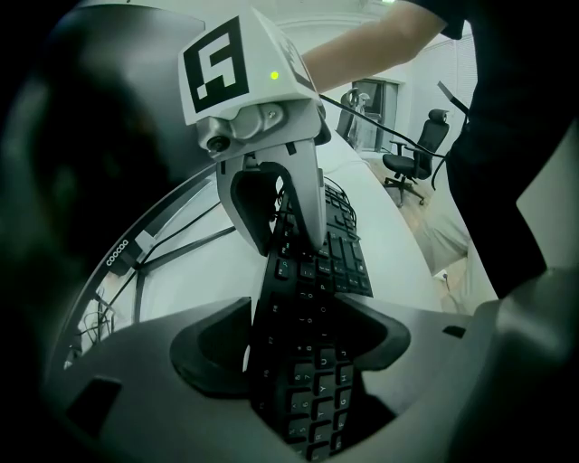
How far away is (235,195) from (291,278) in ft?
0.31

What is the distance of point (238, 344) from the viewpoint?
0.07 meters

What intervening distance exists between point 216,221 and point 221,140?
0.26m

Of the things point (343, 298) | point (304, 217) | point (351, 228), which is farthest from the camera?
point (351, 228)

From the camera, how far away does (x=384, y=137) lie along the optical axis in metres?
2.94

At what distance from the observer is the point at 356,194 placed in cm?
30.1

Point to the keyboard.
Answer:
(316, 380)

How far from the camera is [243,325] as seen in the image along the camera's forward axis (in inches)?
3.08

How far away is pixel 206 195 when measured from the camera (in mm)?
421

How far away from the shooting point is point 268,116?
75mm

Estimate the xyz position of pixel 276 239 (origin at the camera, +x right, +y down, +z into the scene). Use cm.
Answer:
(-1.4, 0.8, 13.0)

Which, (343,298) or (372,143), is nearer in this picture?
(343,298)

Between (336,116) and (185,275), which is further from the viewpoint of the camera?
(336,116)

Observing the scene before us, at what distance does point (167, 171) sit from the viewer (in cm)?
16.6

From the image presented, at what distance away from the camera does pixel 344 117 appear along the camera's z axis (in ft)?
3.36

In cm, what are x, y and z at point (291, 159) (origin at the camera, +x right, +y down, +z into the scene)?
(0.1, -5.3, 9.6)

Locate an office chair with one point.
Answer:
(429, 136)

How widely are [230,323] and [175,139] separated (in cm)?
27.6

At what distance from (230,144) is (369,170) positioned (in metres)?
0.46
